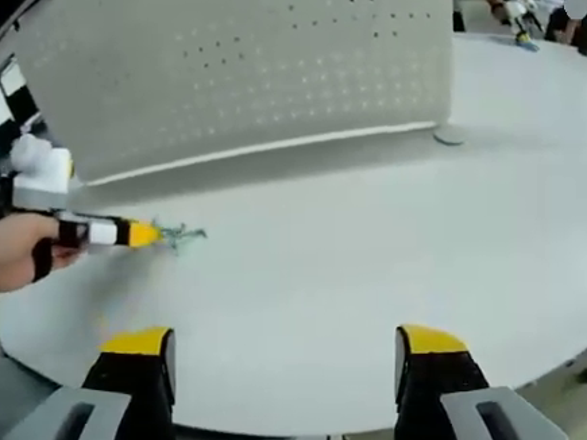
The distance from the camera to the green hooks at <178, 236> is 331 mm.
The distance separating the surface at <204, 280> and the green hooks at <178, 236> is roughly 80 mm.
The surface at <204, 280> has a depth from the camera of 282 mm.
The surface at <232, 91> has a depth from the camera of 365 mm.
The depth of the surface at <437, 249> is 251 mm.
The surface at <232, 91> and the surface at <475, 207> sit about 346 mm from each other.
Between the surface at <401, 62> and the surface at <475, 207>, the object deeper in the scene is the surface at <401, 62>.
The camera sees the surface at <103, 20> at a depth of 265 mm.
